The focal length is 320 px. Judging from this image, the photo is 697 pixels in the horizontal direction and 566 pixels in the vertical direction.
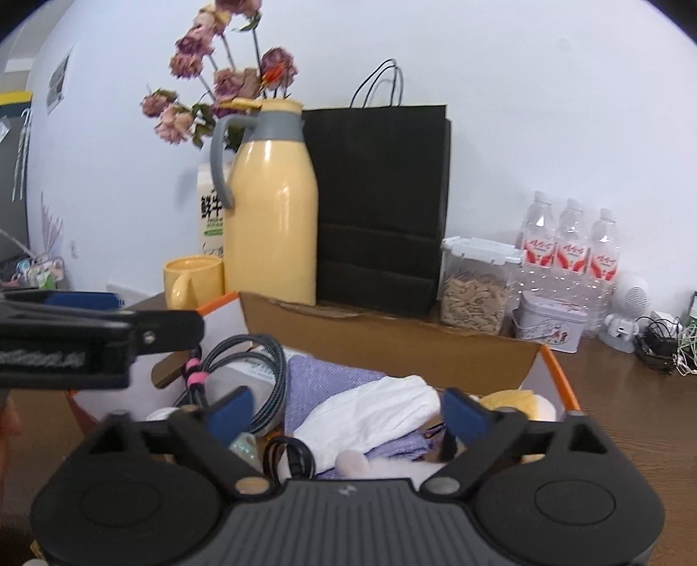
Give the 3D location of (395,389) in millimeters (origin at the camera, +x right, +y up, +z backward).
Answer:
(32, -52, -217)

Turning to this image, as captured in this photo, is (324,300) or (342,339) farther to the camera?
(324,300)

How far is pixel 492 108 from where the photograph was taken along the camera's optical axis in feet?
1.453

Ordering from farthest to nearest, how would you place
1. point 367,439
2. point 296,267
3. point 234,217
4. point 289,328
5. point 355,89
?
point 355,89 → point 296,267 → point 234,217 → point 289,328 → point 367,439

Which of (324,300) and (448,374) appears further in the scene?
(324,300)

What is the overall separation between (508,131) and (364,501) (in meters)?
0.596

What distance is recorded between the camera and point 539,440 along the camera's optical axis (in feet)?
0.246

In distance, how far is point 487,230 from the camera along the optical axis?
52.6 cm

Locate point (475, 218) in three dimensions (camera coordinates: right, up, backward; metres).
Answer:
(0.222, 0.169, -0.527)

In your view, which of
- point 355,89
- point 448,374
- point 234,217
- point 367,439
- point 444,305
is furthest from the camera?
point 355,89

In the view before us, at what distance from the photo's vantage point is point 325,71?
52.0 centimetres

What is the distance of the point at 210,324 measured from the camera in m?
0.305

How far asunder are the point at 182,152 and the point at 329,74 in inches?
18.23

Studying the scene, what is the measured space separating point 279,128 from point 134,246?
32.88 inches

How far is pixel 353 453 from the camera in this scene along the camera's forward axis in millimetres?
150

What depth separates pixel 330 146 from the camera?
48.2 cm

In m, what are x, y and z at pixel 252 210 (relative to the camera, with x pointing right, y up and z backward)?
(-0.125, 0.133, -0.391)

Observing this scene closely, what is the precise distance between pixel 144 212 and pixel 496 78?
1012 mm

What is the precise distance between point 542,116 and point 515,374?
1.502ft

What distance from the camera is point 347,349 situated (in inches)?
13.12

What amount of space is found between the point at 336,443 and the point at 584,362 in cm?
40.4

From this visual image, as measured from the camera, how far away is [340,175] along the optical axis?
49.1cm
